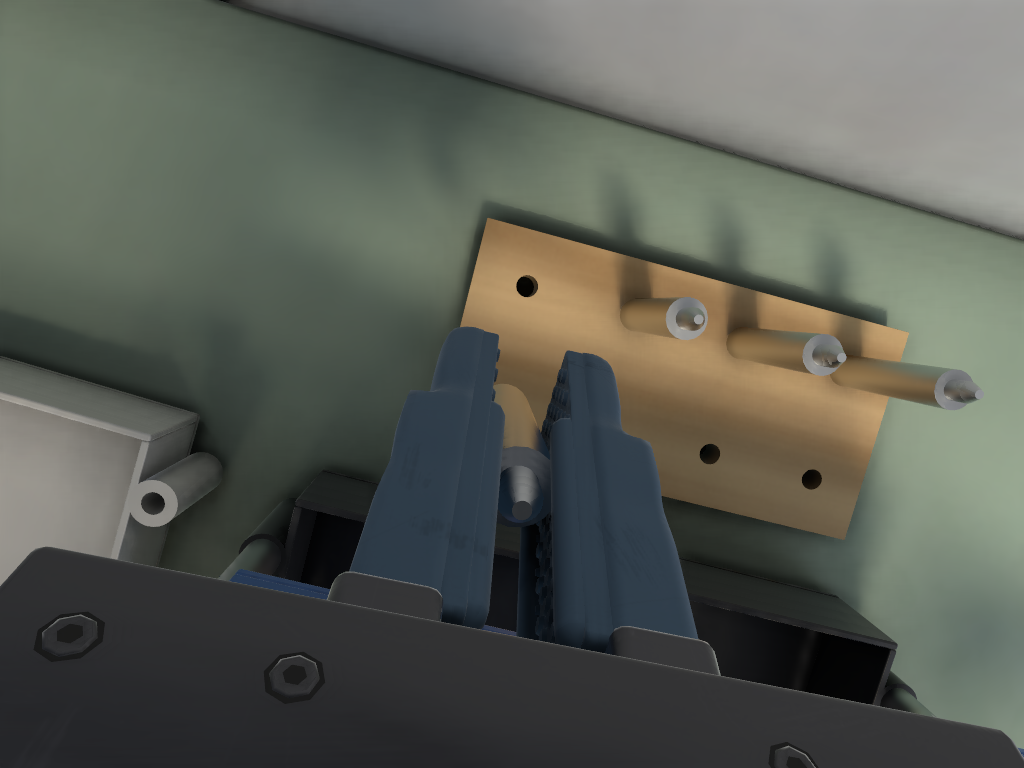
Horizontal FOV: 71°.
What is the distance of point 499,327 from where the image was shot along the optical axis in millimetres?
299

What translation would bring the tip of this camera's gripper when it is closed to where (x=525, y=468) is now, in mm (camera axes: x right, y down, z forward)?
(1, 11, -37)

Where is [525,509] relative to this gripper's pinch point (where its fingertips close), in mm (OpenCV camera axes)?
(1, 16, -47)

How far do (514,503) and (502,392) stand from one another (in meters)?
0.068

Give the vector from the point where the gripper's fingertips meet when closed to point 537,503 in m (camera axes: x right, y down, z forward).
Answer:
(0.003, 0.016, -0.045)

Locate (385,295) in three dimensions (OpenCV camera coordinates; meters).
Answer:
(-0.056, -0.039, 0.312)

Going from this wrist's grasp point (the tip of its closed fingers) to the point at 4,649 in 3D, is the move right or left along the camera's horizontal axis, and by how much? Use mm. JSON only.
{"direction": "left", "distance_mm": 40}

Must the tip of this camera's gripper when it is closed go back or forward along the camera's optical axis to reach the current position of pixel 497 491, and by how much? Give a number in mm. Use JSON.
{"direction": "back", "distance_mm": 50}

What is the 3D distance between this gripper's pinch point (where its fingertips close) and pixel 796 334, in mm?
138

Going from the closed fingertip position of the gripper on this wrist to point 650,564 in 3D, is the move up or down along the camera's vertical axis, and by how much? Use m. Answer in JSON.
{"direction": "down", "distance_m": 0.021}

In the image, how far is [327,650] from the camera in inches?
2.38

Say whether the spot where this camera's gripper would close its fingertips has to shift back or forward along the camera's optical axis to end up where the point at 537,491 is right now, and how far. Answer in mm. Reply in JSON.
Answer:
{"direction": "back", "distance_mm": 43}

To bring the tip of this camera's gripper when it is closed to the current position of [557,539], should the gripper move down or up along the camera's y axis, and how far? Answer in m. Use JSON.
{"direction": "down", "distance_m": 0.019}

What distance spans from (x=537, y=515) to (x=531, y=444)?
1.2 cm

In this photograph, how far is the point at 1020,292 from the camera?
13.00 inches

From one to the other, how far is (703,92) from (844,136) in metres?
0.056

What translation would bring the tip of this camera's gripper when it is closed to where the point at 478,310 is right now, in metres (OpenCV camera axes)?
(-0.015, -0.034, 0.144)

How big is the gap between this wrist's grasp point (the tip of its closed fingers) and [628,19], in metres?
0.135

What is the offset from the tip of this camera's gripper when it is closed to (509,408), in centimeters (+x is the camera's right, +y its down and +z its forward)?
(-0.2, 0.2, -0.2)

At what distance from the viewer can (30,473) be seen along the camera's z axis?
1.007 feet
